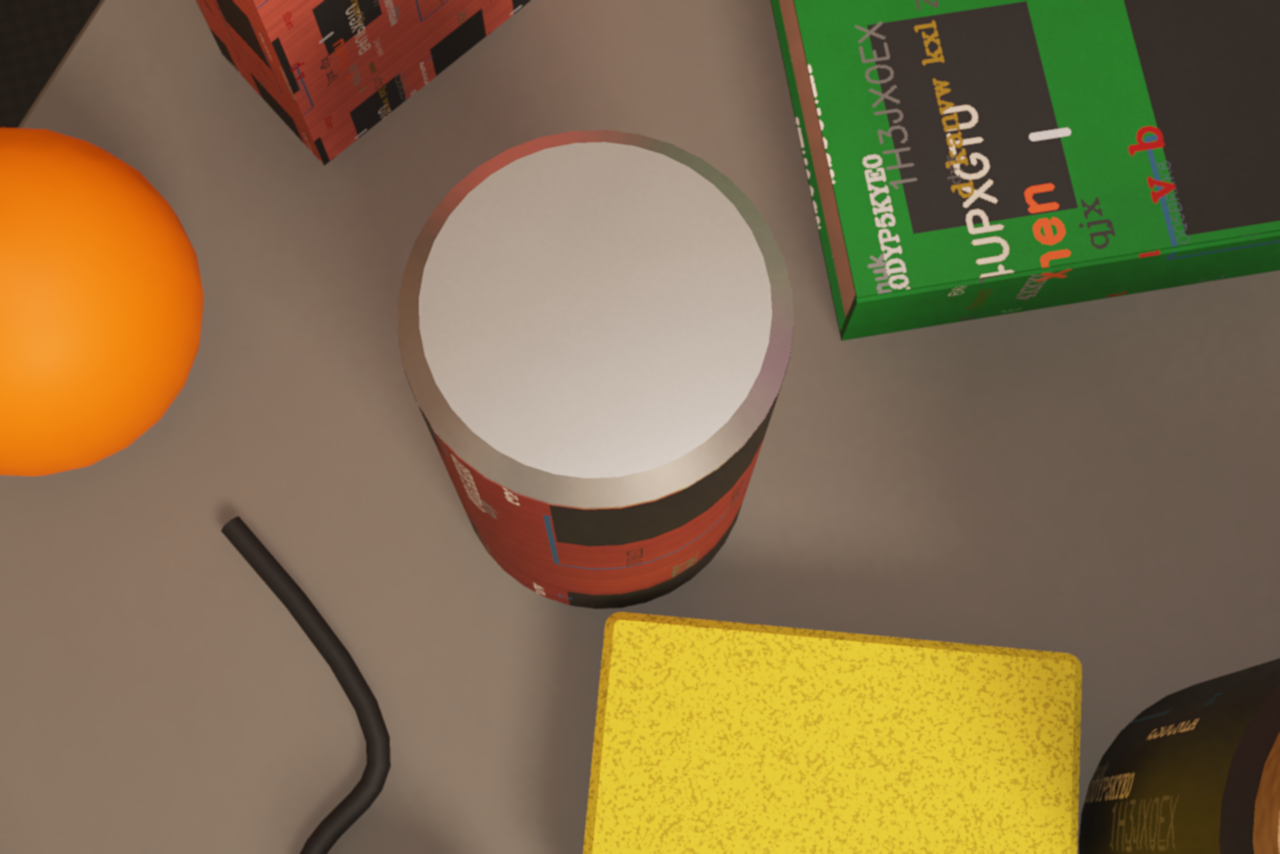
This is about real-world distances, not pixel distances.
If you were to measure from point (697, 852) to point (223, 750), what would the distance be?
0.110 m

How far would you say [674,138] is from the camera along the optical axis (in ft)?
1.374

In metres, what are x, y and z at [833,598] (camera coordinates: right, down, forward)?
(0.044, 0.039, 0.391)

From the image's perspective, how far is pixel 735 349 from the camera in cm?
27.8

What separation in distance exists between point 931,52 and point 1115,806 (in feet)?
0.565

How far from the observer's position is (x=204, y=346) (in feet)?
1.327

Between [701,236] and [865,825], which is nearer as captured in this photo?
[701,236]

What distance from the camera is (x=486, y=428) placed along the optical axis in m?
0.274

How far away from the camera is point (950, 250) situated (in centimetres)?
38.1

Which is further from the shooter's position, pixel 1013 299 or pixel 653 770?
pixel 1013 299

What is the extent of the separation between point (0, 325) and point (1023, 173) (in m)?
0.222

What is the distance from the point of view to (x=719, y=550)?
39.4 centimetres

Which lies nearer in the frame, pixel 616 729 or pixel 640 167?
pixel 640 167

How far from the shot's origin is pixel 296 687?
0.385 meters

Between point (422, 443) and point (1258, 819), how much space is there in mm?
204

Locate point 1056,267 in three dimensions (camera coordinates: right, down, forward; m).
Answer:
(0.093, -0.036, 0.381)

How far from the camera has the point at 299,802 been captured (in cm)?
37.9
